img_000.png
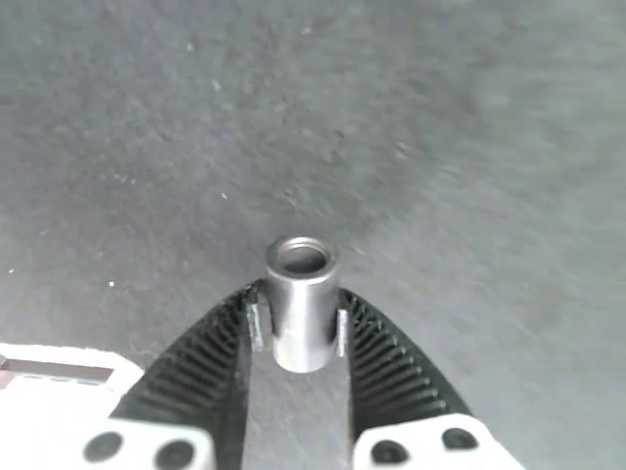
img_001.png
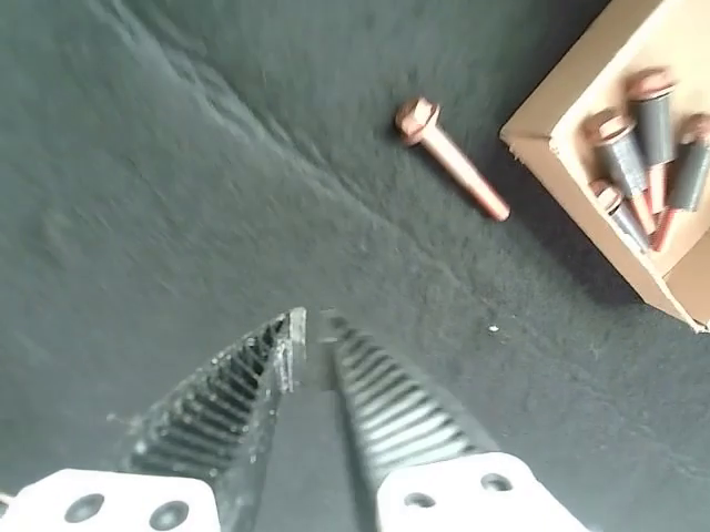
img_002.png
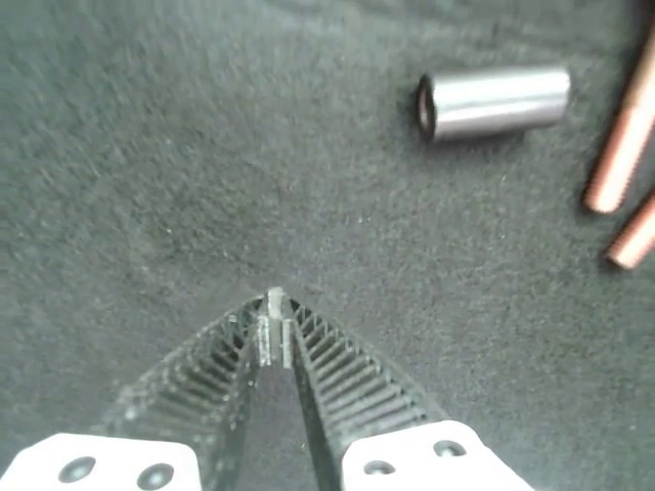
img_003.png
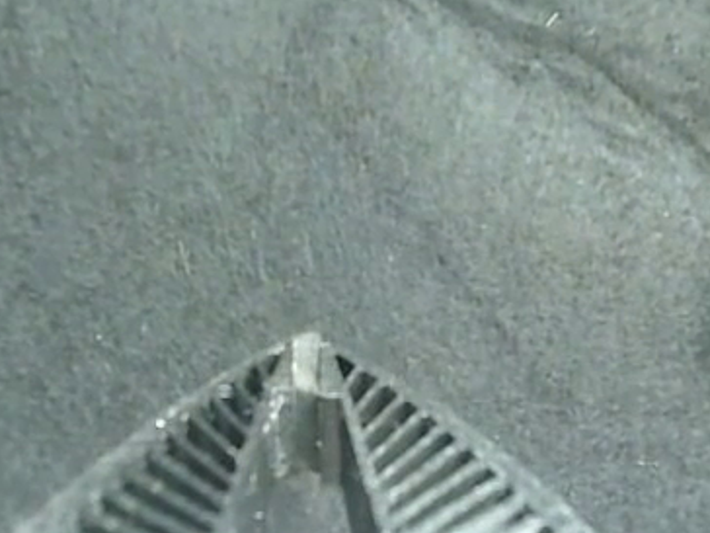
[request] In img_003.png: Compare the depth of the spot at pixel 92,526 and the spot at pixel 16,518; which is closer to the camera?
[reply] The spot at pixel 92,526
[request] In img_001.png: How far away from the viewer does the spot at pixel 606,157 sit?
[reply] 244 millimetres
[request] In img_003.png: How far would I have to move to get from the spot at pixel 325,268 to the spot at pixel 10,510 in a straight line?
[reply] 62 millimetres
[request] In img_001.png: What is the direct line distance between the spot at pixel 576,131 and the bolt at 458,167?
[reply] 67 millimetres
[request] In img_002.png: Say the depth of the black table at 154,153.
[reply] 125 millimetres
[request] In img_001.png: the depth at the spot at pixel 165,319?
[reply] 219 millimetres
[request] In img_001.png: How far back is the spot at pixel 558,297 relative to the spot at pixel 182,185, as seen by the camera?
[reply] 63 millimetres
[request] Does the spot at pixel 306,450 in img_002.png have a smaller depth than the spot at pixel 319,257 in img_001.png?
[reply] Yes
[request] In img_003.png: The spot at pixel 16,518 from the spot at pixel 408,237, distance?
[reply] 77 millimetres
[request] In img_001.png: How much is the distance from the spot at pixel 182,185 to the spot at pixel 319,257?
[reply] 66 millimetres
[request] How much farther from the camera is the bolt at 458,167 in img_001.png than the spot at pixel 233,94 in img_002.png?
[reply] 102 millimetres
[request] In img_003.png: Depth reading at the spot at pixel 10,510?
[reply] 143 millimetres
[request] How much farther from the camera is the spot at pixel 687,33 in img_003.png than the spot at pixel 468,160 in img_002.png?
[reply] 32 millimetres
